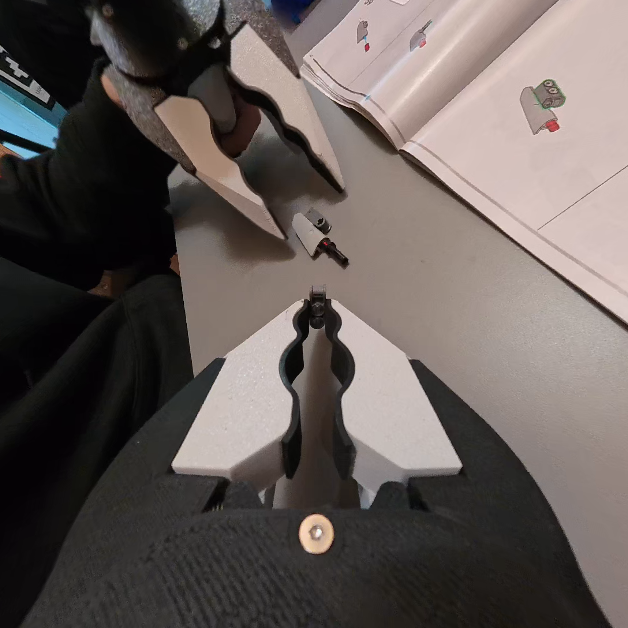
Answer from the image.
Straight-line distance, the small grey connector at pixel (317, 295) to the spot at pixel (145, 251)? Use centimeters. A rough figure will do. 34 cm
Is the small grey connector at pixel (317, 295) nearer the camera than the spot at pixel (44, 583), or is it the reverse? The small grey connector at pixel (317, 295)
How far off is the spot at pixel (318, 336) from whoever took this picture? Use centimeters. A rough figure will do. 17 cm
